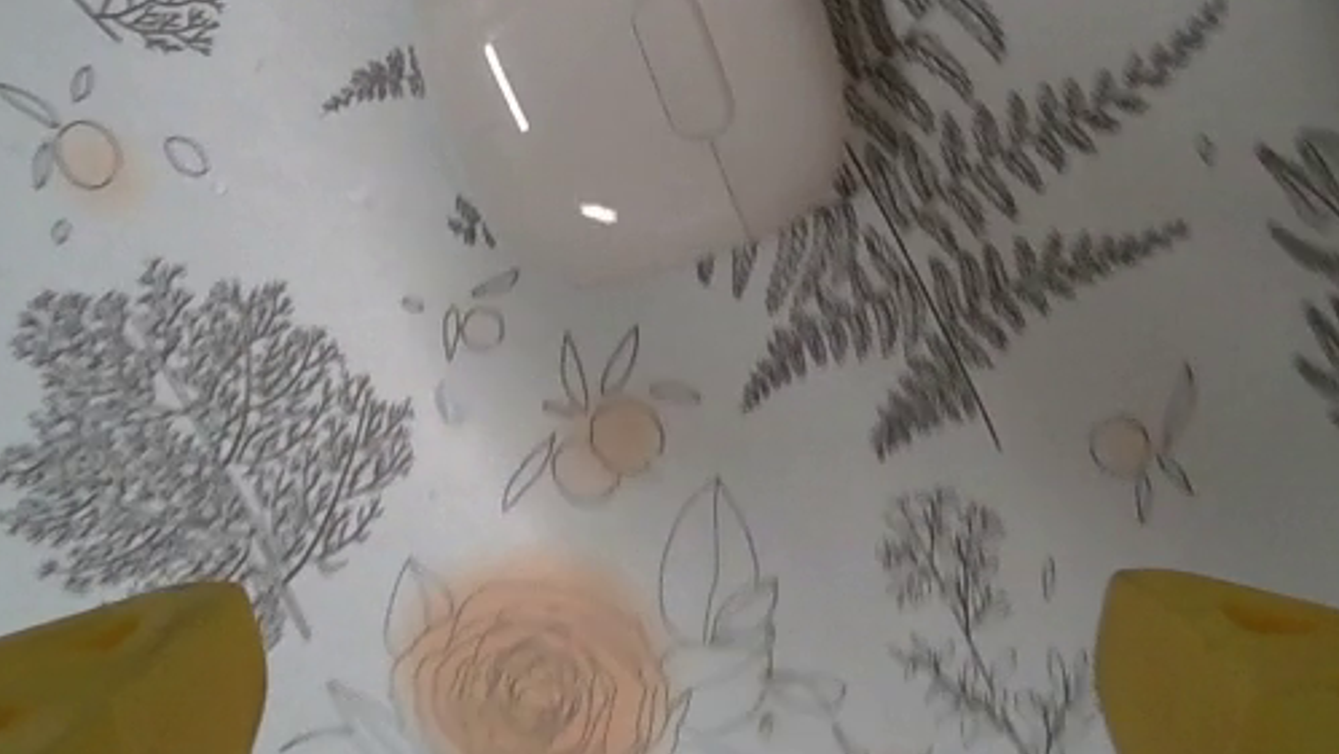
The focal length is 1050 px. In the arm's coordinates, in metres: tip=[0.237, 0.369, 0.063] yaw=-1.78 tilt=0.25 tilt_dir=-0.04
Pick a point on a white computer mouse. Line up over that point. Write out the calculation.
White computer mouse: at (626, 38)
Spot straight below the gripper: (691, 416)
Gap right in the picture ≈ -0.007 m
Gap up in the picture ≈ 0.051 m
Picture right, in the arm's axes = (cos(yaw), sin(yaw)) = (cos(-1.78), sin(-1.78)) = (-0.208, -0.978)
Picture up, in the arm's axes = (-sin(yaw), cos(yaw)) = (0.978, -0.208)
Move = gap right × picture right + gap up × picture up = -0.007 × (-0.208, -0.978) + 0.051 × (0.978, -0.208) = (0.051, -0.004) m
Target = tip + move = (0.237, 0.369) + (0.051, -0.004) = (0.288, 0.365) m
Length of the move = √(0.051² + (-0.004)²) = 0.051 m
Lined up to begin with (within 0.02 m)? 0.051 ≥ 0.02, so no
